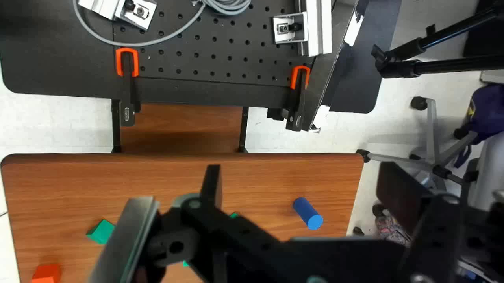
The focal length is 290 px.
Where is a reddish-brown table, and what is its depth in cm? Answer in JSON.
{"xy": [275, 177], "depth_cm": 52.3}
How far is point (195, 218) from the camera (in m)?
0.102
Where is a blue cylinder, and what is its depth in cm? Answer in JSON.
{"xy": [309, 214], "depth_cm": 50.7}
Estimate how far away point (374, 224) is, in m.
1.661
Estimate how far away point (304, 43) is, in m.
0.452
